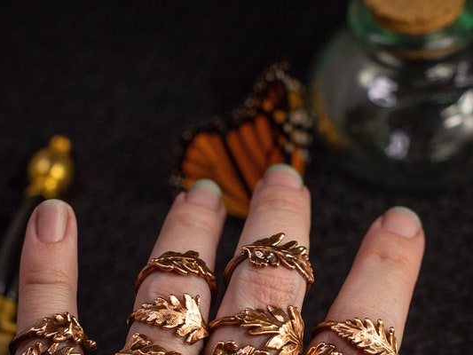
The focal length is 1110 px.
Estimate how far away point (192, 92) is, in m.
0.444
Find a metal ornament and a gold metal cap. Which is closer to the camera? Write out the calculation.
Metal ornament: pixel (272, 327), depth ≈ 29.1 cm
Gold metal cap: pixel (51, 169), depth ≈ 39.7 cm
Depths: 29.1 < 39.7
Closer to the camera: metal ornament
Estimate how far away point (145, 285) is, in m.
0.305
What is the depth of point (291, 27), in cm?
46.1
